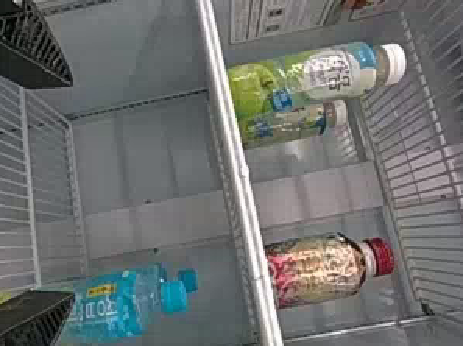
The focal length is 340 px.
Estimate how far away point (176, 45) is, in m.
0.49
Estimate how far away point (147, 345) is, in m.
0.60
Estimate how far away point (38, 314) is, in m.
0.14
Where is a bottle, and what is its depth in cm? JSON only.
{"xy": [321, 265], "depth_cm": 32.2}
